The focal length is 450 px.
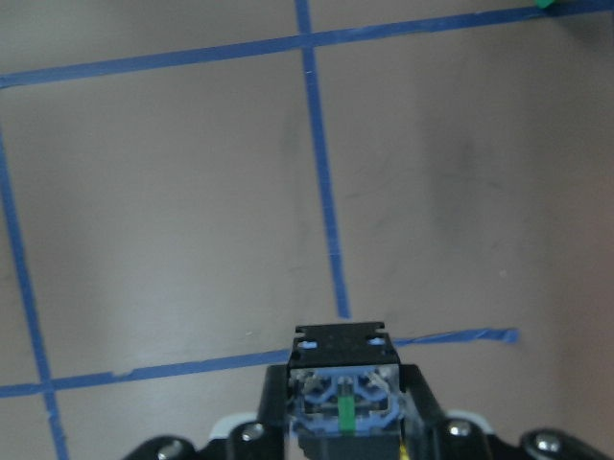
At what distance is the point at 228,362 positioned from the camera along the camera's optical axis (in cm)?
35.2

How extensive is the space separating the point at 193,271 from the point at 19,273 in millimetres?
134

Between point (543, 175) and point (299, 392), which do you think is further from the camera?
point (543, 175)

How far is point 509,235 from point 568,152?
0.08 metres

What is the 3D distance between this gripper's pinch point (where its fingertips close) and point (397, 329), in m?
0.20

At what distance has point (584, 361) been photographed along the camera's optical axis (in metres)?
0.36

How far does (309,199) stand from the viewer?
1.113 ft

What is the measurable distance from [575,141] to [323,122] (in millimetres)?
191

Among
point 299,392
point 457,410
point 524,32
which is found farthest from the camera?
point 457,410

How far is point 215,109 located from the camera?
33.1 centimetres

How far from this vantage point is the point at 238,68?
328mm

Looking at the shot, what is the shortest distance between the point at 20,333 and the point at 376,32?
357 millimetres

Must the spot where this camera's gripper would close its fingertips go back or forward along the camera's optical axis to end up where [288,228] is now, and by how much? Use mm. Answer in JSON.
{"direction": "forward", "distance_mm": 181}

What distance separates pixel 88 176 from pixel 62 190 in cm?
2.2

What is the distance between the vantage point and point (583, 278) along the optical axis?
0.35 meters

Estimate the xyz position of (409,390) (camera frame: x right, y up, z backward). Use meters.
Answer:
(0.031, -0.049, -0.137)

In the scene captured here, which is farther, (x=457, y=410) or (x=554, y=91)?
(x=457, y=410)

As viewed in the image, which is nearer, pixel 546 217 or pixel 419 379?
pixel 419 379

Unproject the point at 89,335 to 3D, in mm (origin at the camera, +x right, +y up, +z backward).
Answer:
(-171, -82, -348)

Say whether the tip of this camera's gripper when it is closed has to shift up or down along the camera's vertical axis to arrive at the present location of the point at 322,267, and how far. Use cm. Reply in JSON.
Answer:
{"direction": "up", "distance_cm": 3.0}

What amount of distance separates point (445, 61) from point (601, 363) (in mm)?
269

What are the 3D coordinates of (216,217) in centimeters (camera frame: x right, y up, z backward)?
(-7.0, 1.1, -34.0)

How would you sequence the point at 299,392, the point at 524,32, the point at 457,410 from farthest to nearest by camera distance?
the point at 457,410
the point at 524,32
the point at 299,392

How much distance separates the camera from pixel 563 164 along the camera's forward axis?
33.9 centimetres

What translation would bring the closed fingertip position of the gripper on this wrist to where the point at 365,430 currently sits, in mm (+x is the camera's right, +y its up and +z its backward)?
(6, -5, 20)

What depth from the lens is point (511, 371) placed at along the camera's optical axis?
14.01 inches

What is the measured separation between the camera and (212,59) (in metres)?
0.33
